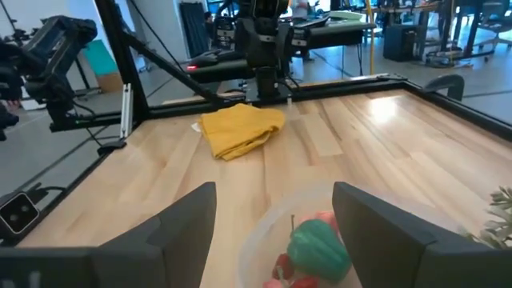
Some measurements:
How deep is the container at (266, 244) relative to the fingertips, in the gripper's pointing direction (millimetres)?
137 millimetres

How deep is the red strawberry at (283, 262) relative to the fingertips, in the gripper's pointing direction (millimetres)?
88 millimetres

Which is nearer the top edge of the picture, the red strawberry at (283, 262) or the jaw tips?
the jaw tips

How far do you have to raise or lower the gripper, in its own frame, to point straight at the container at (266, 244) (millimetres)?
down: 148 millimetres

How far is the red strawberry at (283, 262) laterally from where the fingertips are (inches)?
right: 0.6 inches

